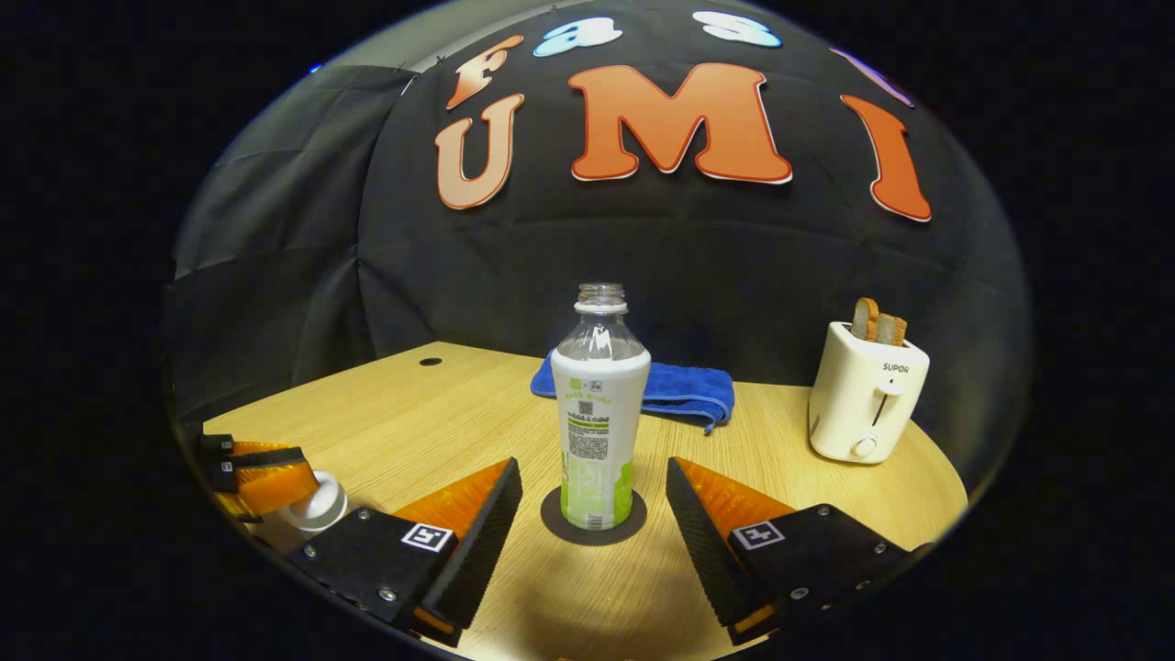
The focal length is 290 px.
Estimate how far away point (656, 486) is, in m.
0.24
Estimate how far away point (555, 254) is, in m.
0.49
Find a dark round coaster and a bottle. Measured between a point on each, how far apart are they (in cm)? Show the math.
Dark round coaster: at (589, 538), depth ≈ 17.7 cm
Bottle: at (601, 361), depth ≈ 14.4 cm
Offset in the image plane ≈ 16.2 cm
Depth offset = 17.7 − 14.4 = 3.3 cm
Straight-line distance = √(offset in the image plane² + depth offset²) = √(16.2² + 3.3²) = 16.5 cm
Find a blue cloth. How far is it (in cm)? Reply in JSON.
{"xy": [687, 391], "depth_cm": 36.8}
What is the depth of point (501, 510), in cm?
10.1
